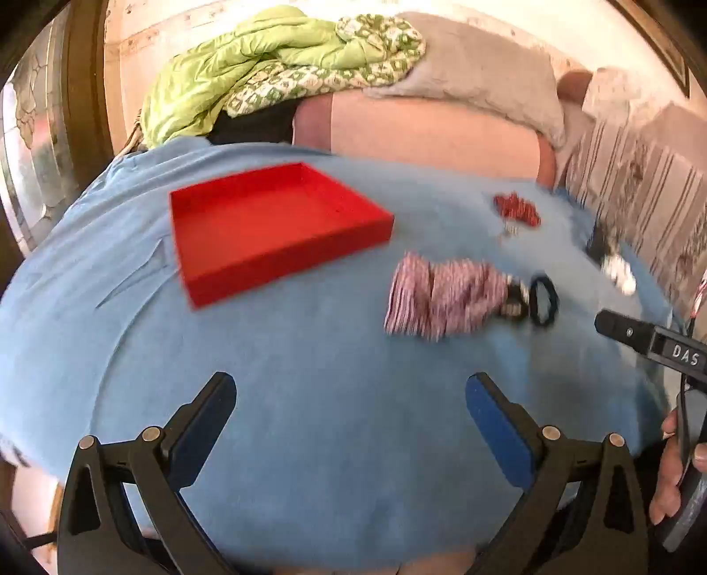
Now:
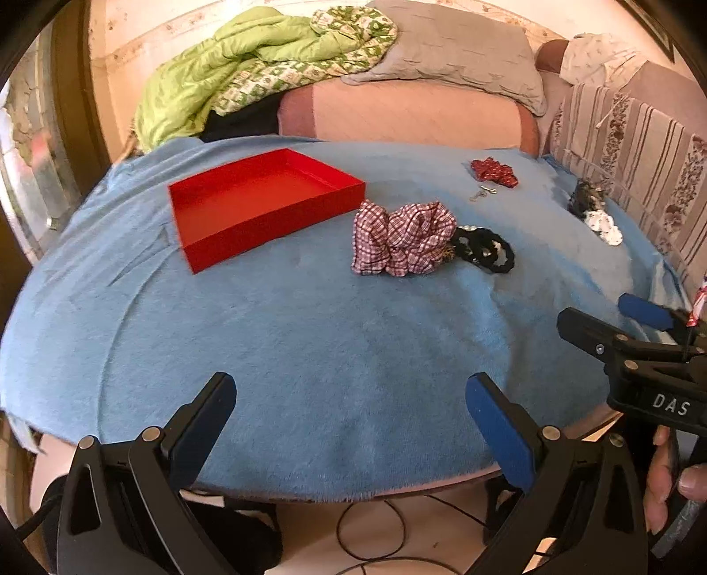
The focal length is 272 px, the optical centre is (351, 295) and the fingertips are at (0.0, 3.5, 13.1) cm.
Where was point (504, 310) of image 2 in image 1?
[534, 377]
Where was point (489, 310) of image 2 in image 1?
[520, 377]
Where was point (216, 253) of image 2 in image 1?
[221, 286]
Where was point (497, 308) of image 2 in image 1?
[527, 375]
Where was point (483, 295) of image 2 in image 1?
[515, 360]
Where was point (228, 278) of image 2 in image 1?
[236, 322]
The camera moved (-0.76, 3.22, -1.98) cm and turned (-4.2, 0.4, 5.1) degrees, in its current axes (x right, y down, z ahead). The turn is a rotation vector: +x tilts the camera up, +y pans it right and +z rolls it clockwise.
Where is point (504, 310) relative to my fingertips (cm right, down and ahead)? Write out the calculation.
In image 1: (534, 377)
Lens distortion: too large to triangulate
Depth by eye ≈ 20.9 cm
Right of the camera ≈ 13.3 cm
Down from the camera ≈ 1.3 cm
From the fingertips = (right, down, depth) - fingertips = (13.3, 1.3, 20.9) - (0.0, 3.5, 13.1) = (13.3, -2.2, 7.8) cm
Between the fingers? no
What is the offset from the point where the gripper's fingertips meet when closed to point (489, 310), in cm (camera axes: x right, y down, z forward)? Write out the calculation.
In image 1: (520, 377)
Lens distortion: too large to triangulate
Depth by eye ≈ 20.9 cm
Right of the camera ≈ 11.7 cm
Down from the camera ≈ 1.2 cm
From the fingertips = (right, down, depth) - fingertips = (11.7, 1.2, 20.9) - (0.0, 3.5, 13.1) = (11.7, -2.3, 7.8) cm
Between the fingers? no
